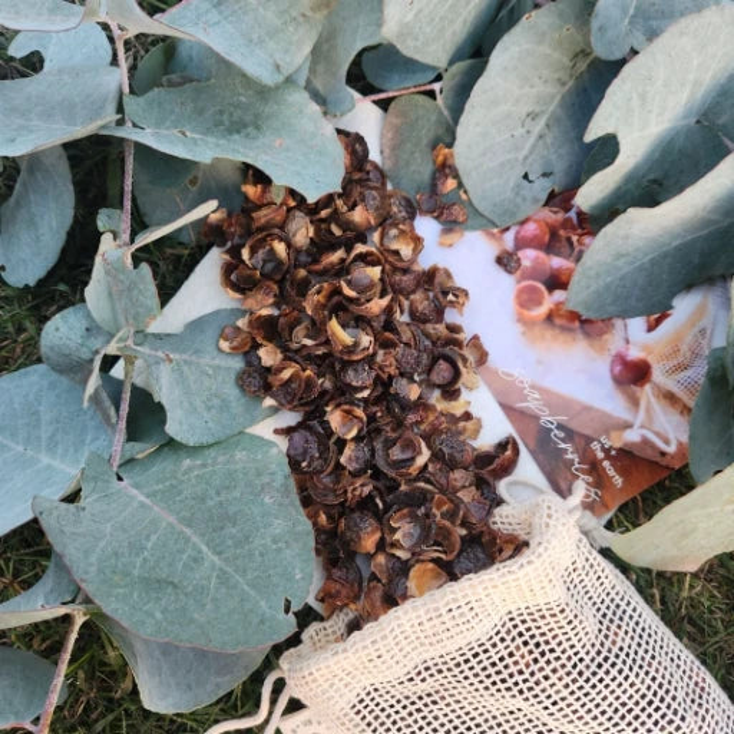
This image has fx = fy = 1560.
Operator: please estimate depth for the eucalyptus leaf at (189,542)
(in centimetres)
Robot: Around 67.2 cm.
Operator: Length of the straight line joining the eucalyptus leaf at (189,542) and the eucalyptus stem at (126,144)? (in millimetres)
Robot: Around 194 mm.
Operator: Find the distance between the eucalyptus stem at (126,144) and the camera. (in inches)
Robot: The depth is 28.8 in.
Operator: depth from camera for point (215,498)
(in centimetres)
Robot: Roughly 68.7 cm.
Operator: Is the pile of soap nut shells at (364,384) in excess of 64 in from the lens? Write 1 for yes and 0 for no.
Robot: 0
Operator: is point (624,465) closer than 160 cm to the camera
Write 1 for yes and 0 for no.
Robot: 1
